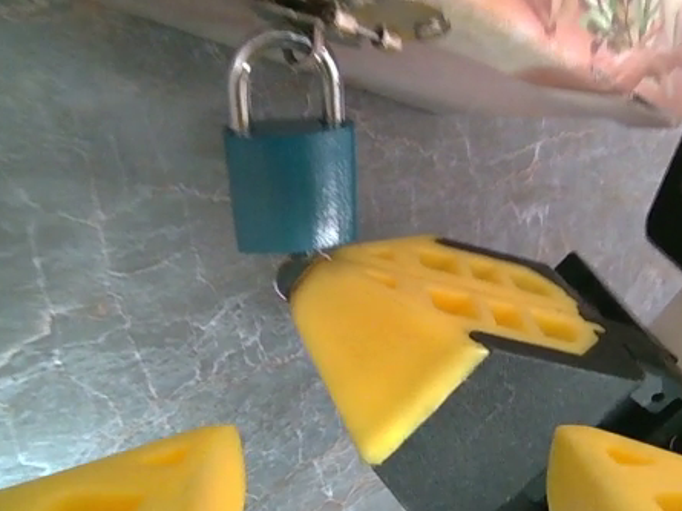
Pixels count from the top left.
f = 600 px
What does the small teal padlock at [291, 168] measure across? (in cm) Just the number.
2.4
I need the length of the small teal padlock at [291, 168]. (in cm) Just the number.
4.1
